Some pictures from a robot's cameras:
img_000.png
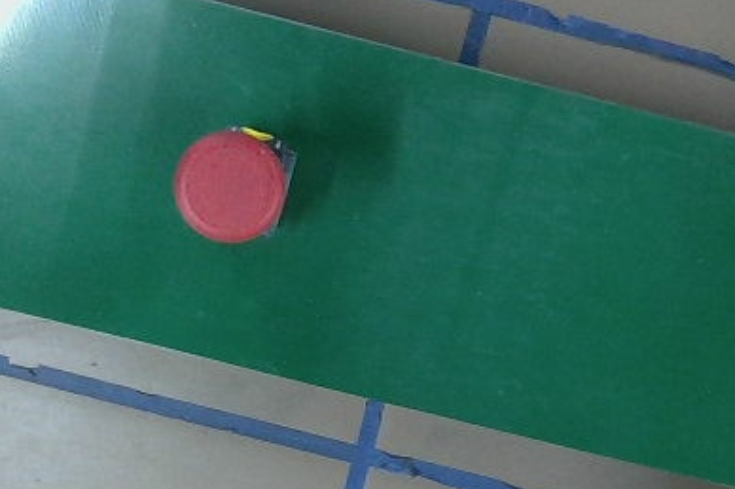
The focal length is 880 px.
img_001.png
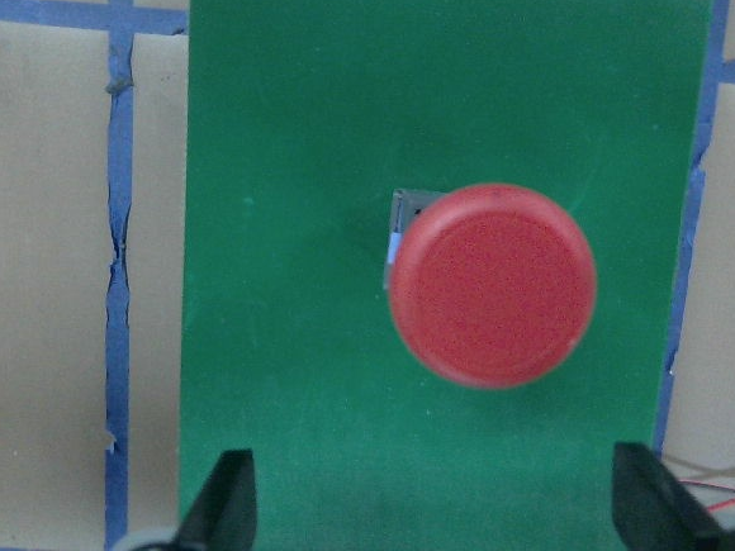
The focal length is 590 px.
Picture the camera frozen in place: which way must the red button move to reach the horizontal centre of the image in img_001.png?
Left
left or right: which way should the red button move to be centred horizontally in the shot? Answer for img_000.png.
Right
